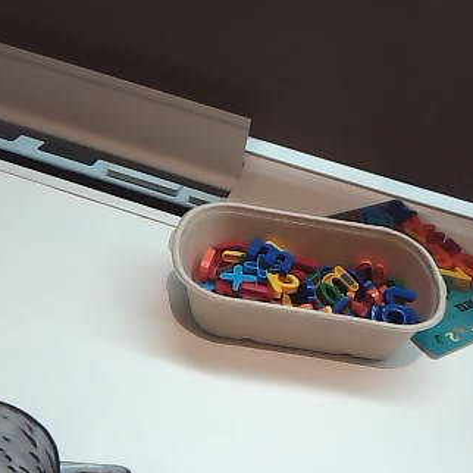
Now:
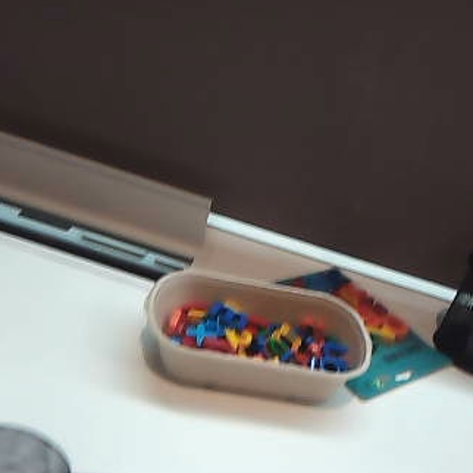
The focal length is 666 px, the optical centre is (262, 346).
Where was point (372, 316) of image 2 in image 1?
[442, 256]
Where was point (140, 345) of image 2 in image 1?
[165, 293]
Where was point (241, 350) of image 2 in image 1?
[286, 297]
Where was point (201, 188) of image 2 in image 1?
[238, 108]
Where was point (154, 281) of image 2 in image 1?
[182, 215]
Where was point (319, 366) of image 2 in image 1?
[381, 316]
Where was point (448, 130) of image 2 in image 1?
out of view
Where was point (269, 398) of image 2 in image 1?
[320, 356]
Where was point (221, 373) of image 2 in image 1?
[261, 325]
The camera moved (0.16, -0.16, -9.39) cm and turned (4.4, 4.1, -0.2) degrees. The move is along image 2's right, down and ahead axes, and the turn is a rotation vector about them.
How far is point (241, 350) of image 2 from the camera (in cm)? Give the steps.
Match in image 1: (286, 297)
Lens distortion: small
Without the rotation = (286, 297) rotated by (-4.4, -4.1, 0.2) degrees = (238, 348)
Disparity in x = 238 - 241 = -3 px, too small to triangulate
Depth by eye: about 55.9 cm
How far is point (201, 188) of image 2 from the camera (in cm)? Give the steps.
Match in image 1: (238, 108)
Lens distortion: small
Without the rotation = (238, 108) rotated by (-4.4, -4.1, 0.2) degrees = (192, 163)
Disparity in y = 163 - 188 = -25 px
Pixels from centre = 163 - 346 = -183 px
Depth = (focal length * move down - pixels from centre * move ahead) / disparity = (666 * (-0.16) - (-183) * (-9.39)) / (-25) = (-106.56 - 1718.37) / (-25) = -1824.93 / (-25) = 73.0 cm
